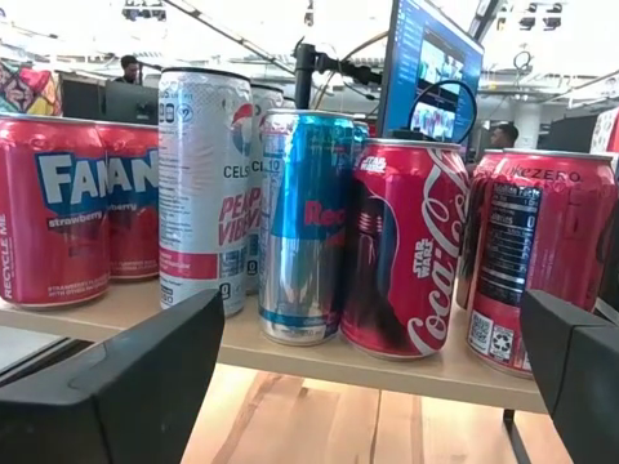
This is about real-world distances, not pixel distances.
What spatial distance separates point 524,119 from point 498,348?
5.219 metres

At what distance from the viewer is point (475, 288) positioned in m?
0.233

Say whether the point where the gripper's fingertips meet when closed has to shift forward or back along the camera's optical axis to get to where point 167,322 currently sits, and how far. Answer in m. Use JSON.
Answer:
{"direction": "back", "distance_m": 0.025}

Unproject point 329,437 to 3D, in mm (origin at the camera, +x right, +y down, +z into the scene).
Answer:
(19, 189, 379)

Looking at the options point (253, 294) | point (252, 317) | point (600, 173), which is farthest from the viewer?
point (253, 294)

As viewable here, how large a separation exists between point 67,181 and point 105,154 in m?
0.030

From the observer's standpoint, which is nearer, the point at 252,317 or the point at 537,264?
the point at 537,264

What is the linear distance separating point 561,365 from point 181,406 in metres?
0.078

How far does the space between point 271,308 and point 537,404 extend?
0.149 meters

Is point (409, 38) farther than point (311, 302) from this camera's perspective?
Yes

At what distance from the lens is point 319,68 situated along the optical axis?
1227 mm

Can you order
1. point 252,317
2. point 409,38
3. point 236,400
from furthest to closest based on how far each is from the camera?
point 409,38 > point 236,400 > point 252,317

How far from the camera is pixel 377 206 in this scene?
214 millimetres

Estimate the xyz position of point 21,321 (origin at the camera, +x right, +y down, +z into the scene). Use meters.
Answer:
(-0.188, 0.059, 0.280)

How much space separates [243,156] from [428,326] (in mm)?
148

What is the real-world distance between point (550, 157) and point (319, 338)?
0.513 feet

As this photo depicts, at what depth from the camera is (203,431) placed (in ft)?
1.249

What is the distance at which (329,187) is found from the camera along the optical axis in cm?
22.6

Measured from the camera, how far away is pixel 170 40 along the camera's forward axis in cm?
499.7

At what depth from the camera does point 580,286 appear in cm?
20.2

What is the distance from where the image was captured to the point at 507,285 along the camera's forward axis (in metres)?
0.211

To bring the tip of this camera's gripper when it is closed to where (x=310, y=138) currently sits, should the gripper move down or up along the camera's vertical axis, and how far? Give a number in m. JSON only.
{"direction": "up", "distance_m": 0.069}

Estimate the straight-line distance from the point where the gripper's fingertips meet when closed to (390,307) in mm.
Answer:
117

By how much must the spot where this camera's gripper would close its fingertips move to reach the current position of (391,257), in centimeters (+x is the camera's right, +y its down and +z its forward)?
(2.7, -0.7, 10.6)

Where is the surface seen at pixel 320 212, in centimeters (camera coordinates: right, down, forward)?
(0.6, -1.1, 22.7)

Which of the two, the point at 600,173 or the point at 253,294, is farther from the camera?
the point at 253,294

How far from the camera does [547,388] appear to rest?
0.088 m
